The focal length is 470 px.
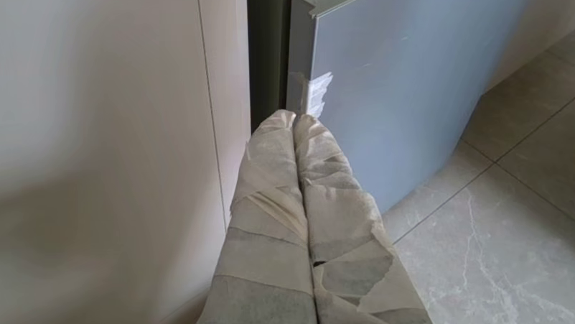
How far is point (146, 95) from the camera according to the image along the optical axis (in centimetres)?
54.1

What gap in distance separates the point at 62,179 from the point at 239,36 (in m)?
0.28

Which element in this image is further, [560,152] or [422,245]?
[560,152]

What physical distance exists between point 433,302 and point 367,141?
523 mm

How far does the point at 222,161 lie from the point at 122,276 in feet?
0.85

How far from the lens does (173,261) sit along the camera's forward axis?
33.53 inches

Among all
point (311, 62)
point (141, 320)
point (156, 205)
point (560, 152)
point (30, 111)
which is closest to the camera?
point (30, 111)

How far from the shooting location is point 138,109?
1.796ft

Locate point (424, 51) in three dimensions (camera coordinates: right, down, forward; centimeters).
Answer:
(22.1, -18.0, 77.9)

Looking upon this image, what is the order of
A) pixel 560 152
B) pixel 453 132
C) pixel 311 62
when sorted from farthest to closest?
pixel 560 152 → pixel 453 132 → pixel 311 62

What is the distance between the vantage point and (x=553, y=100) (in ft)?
5.21

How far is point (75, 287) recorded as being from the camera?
696 mm

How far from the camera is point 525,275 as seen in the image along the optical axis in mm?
1221

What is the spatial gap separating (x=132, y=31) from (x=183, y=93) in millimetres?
126

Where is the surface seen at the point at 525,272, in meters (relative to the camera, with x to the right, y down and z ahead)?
(0.591, 0.276, 1.223)

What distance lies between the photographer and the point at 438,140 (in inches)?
45.95

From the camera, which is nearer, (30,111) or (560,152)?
(30,111)

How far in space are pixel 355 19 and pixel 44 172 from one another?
41.0cm

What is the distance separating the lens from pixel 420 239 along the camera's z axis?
49.56 inches

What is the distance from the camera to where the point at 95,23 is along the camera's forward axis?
43.5 centimetres

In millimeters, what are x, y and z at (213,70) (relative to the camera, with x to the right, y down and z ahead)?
(-96, -117, 595)

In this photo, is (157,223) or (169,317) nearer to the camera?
(157,223)

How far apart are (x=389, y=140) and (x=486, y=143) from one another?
66.2 centimetres
